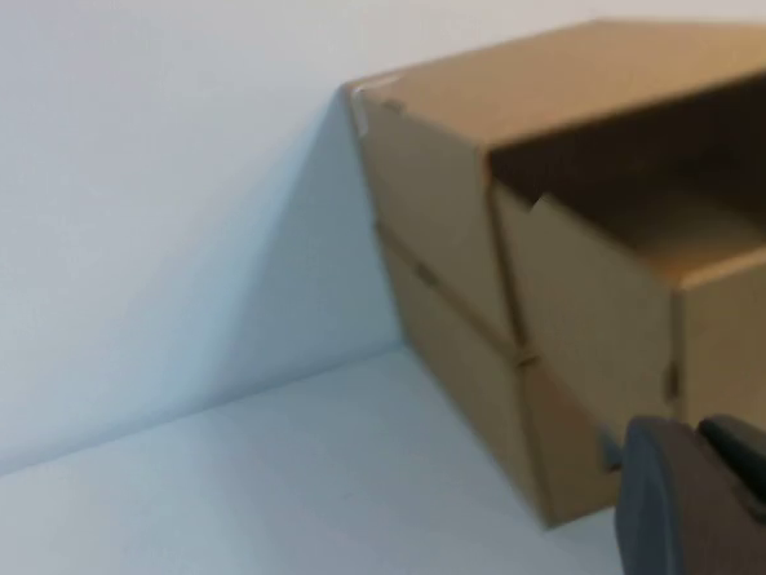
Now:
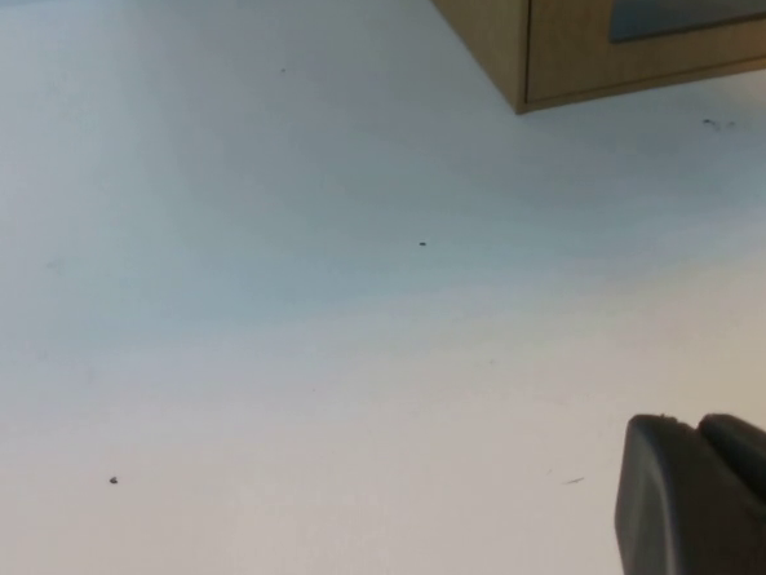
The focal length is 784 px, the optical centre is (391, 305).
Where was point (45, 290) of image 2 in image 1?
out of view
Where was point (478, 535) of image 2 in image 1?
out of view
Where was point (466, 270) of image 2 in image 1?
out of view
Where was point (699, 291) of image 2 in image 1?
out of view
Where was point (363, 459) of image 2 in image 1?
out of view
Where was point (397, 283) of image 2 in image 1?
out of view
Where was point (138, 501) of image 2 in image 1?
out of view
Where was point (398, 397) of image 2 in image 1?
out of view
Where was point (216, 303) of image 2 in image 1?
out of view
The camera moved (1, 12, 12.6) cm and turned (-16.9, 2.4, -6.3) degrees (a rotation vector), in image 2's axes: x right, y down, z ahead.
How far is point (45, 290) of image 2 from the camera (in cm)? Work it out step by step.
Match in image 1: out of view, so can't triangulate
Depth: about 31.1 cm
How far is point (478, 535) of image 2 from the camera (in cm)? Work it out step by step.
Match in image 1: out of view, so can't triangulate
Depth: about 21.7 cm
